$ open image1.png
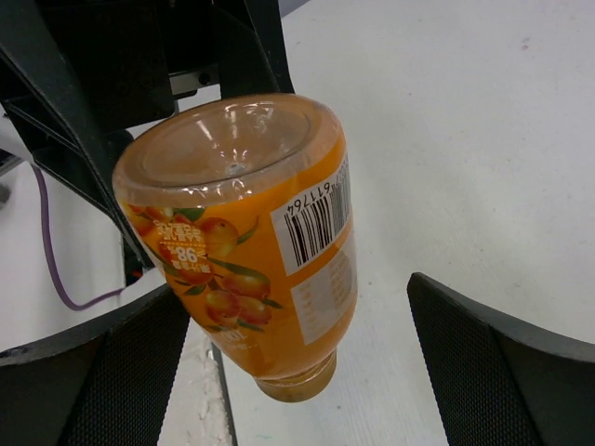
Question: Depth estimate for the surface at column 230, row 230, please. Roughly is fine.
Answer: 77mm

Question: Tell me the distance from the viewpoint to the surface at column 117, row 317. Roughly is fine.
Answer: 95mm

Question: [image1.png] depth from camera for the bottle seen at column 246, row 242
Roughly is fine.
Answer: 79mm

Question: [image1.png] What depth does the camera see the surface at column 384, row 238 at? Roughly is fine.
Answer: 388mm

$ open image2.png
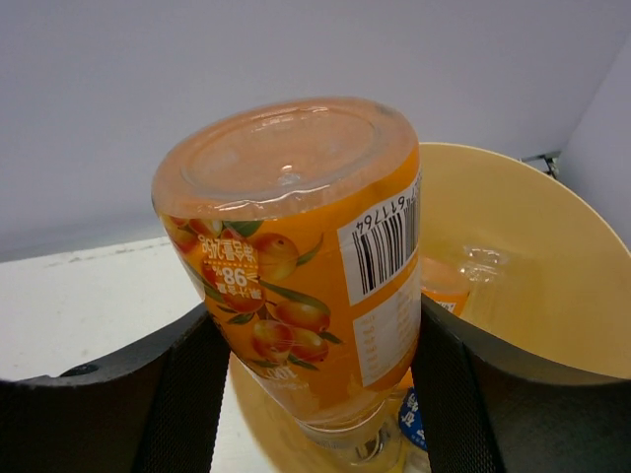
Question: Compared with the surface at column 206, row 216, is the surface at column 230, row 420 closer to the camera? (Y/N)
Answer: N

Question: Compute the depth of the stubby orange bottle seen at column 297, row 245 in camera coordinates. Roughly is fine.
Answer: 78mm

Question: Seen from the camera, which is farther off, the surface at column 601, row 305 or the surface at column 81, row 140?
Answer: the surface at column 81, row 140

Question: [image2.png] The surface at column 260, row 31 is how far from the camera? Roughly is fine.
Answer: 350mm

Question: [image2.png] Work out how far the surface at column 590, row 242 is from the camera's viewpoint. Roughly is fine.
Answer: 232mm

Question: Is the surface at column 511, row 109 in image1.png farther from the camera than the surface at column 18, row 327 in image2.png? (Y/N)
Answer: N

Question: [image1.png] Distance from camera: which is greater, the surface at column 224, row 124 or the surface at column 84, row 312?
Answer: the surface at column 84, row 312

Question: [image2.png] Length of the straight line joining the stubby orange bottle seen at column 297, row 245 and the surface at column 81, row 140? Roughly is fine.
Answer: 465mm

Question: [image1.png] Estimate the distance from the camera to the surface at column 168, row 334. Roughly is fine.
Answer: 117mm

